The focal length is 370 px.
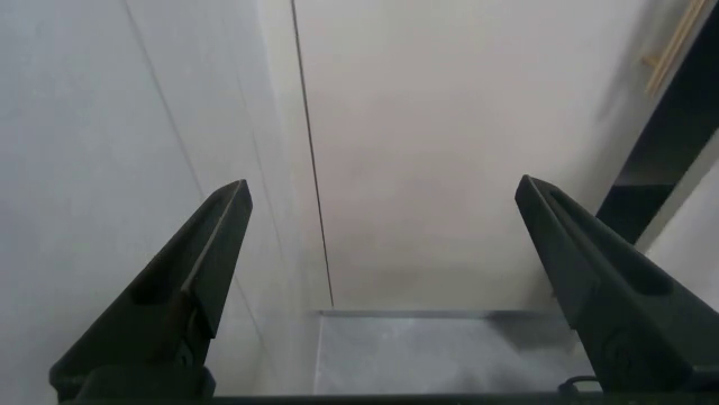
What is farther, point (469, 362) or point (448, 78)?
point (469, 362)

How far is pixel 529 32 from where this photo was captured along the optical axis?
0.390m

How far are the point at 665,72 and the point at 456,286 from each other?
16.75 inches

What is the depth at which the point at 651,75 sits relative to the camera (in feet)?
1.349

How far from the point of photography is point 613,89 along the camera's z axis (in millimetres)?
424

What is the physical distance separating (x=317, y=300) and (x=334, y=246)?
15.8cm

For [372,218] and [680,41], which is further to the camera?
[372,218]

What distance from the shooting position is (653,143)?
0.466 meters

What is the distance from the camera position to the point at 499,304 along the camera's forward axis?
0.708 m

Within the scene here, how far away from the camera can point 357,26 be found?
1.287ft

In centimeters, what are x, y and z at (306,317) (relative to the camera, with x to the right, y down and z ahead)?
(-9.3, 19.3, 64.1)

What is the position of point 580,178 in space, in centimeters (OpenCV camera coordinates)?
(30.7, -4.1, 50.6)

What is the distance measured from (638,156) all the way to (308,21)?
45.4 centimetres

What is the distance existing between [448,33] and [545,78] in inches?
5.02

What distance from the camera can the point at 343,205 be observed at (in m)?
0.559

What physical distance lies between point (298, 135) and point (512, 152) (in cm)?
28.6

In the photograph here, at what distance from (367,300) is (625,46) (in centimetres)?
55.0

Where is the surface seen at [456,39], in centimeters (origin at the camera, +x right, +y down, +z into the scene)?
(10.6, -18.3, 39.9)

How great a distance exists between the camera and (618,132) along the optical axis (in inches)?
18.06

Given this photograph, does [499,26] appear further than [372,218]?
No

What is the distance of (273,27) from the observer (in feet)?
1.301
